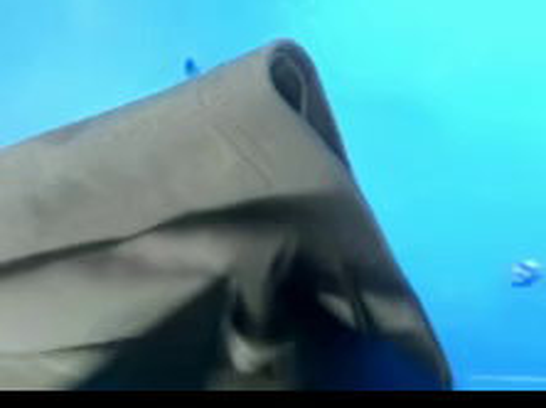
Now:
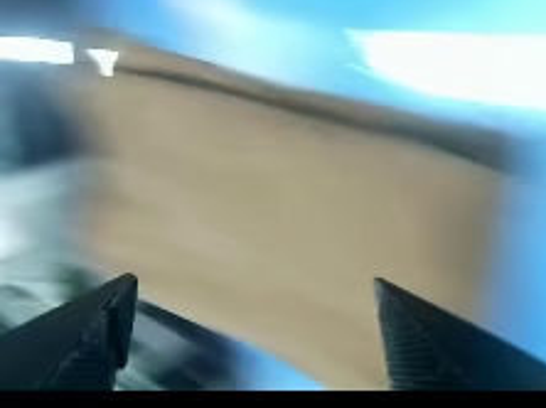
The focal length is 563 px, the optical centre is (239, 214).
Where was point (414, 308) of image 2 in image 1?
on the gripper
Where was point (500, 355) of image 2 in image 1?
on the gripper
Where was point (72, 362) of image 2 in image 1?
on the gripper
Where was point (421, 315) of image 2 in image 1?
on the gripper
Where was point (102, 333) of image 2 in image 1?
on the gripper
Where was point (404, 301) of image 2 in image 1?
on the gripper
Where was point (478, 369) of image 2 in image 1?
on the gripper
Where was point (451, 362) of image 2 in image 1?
on the gripper
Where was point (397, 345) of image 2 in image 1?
on the gripper
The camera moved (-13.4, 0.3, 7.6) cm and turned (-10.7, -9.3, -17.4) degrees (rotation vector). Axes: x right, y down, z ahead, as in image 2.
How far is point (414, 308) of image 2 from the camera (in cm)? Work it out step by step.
In image 1: it moves with the camera, so can't triangulate
Estimated depth ≈ 13.9 cm
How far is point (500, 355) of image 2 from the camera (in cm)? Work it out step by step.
In image 1: it moves with the camera, so can't triangulate
Estimated depth ≈ 11.2 cm
